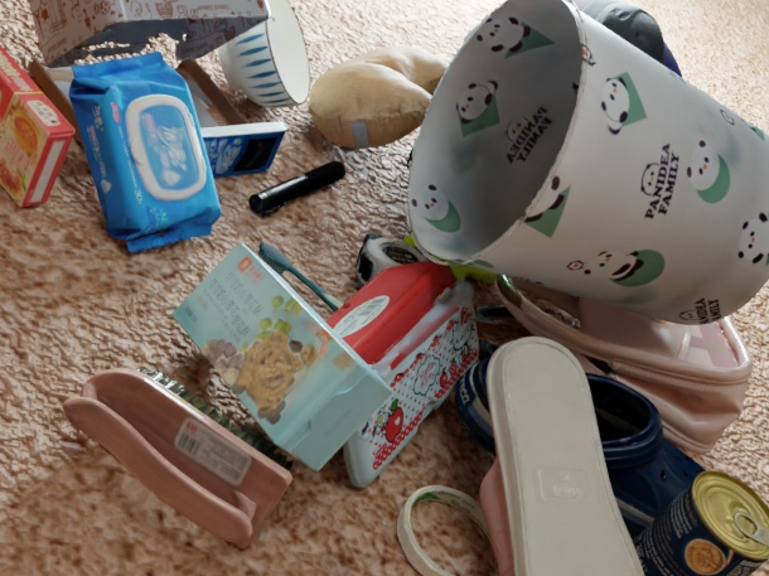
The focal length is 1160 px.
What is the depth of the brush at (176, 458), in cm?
73.2
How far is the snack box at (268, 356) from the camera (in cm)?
79.3
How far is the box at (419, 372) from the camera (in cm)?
89.2
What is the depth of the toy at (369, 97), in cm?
120.5
